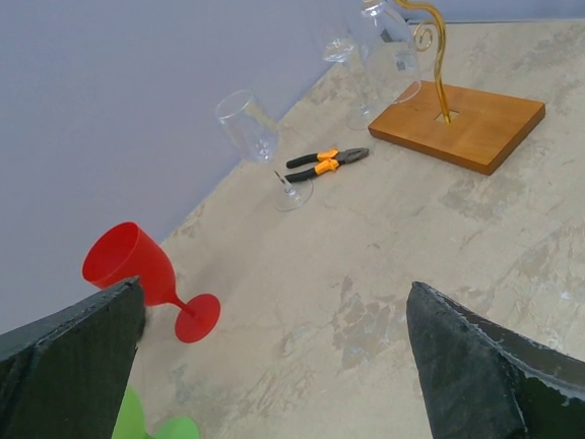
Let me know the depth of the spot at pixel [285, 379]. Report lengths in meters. The distance from the camera to the spot at pixel [285, 379] is 0.480 meters.
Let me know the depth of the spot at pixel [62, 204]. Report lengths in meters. The distance from the camera to the spot at pixel [62, 204] is 0.655 meters.
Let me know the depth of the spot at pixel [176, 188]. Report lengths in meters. The distance from the camera to the spot at pixel [176, 188] is 0.765 meters.
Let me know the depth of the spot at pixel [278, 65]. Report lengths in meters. The distance from the camera to the spot at pixel [278, 65] is 0.823 meters.
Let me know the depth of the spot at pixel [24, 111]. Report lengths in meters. The distance from the camera to the spot at pixel [24, 111] is 0.588 meters.
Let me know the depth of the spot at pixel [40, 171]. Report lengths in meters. The distance from the camera to the spot at pixel [40, 171] is 0.623 meters.
